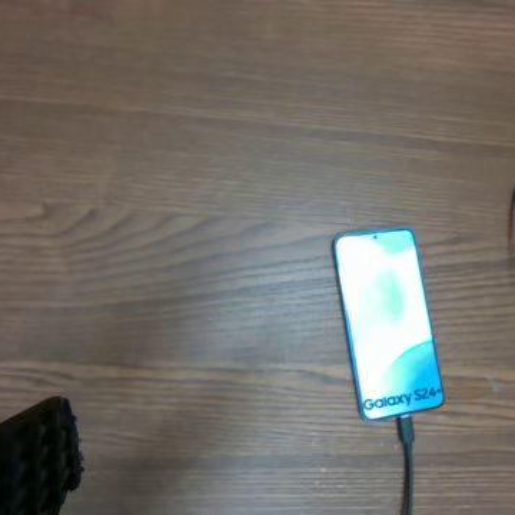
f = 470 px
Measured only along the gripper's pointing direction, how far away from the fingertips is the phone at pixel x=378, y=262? Around 29.0 centimeters
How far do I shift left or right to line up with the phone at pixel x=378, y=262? 6.6 centimeters right
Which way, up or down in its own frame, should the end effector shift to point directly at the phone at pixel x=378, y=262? Down
